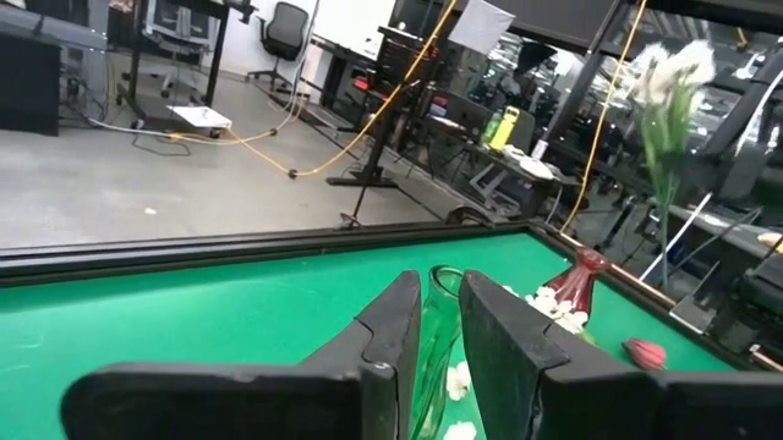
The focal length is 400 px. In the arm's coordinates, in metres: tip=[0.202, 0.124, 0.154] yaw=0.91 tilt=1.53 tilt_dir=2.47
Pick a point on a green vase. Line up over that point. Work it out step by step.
Green vase: pixel (442, 323)
Spot straight below the gripper: below the image
Error right in the image ≈ 0.040 m
Error up in the image ≈ 0.083 m
Image right, in the arm's axes = (cos(yaw), sin(yaw)) = (cos(0.91), sin(0.91)) = (0.614, 0.790)
Image up, in the arm's axes = (-sin(yaw), cos(yaw)) = (-0.790, 0.614)
Move = error right * image right + error up * image up = 0.040 * (0.614, 0.790) + 0.083 * (-0.790, 0.614) = (-0.041, 0.083) m
New position = tip + move = (0.202, 0.124) + (-0.041, 0.083) = (0.161, 0.207) m
Distance to move = sqrt((-0.041)^2 + 0.083^2) = 0.093 m
Lined up before the move (within 0.02 m)? 0.093 >= 0.02, so no
